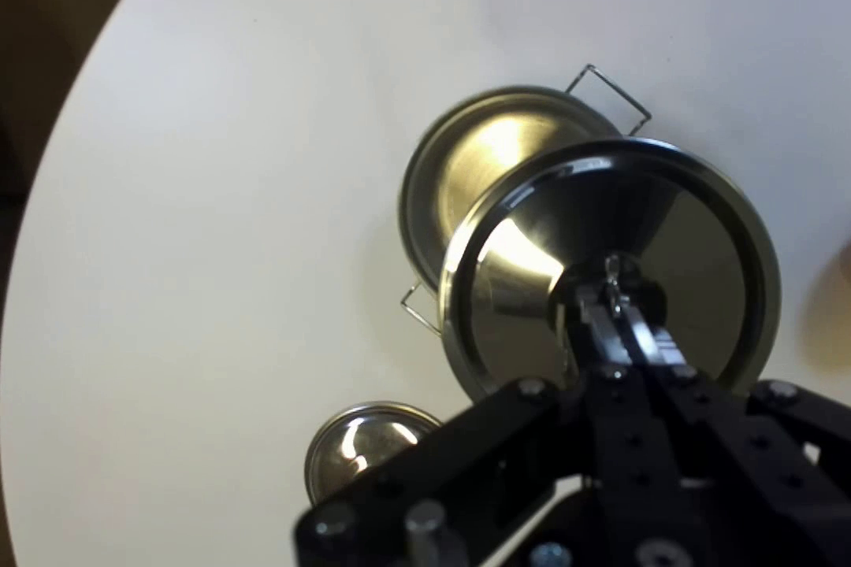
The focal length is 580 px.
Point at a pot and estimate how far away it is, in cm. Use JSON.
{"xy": [472, 157], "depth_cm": 22.5}
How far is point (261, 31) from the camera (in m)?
0.261
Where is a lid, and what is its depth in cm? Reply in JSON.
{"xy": [702, 276], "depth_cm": 18.2}
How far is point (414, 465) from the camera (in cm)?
9.8
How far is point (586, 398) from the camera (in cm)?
12.1
